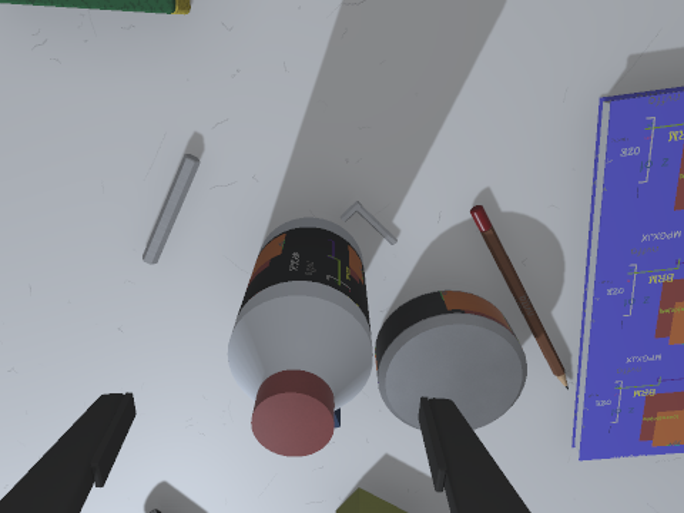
Weighing the bottle near 302,335 against pixel 610,257 for camera distance, the nearer is the bottle near 302,335.
The z-distance from the camera to the book near 669,267 is twenty-nine centimetres.
Pixel 26,137 lies at roughly twenty-seven centimetres from the camera.
Between the pencil near 517,291 and the can near 449,358, the distance is six centimetres.
